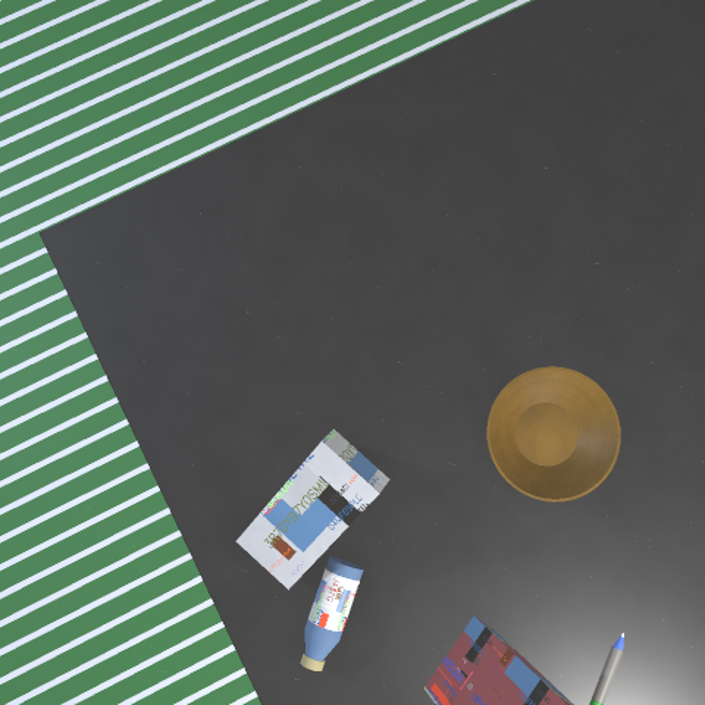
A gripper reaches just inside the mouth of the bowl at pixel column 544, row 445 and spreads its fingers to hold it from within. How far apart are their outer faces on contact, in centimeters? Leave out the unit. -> 17.3
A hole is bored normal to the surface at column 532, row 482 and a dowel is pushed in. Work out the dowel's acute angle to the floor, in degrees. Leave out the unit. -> 44
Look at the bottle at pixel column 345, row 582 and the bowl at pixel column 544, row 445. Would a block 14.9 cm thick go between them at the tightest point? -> Yep
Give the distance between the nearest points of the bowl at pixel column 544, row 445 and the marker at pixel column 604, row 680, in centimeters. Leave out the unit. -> 19.6
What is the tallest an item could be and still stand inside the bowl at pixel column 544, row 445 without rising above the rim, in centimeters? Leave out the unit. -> 4.3
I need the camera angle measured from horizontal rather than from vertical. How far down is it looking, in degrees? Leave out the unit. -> 83
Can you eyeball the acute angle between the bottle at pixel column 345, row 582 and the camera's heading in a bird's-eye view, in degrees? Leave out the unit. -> 19
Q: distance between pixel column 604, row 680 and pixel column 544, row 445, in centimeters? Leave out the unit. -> 31.8
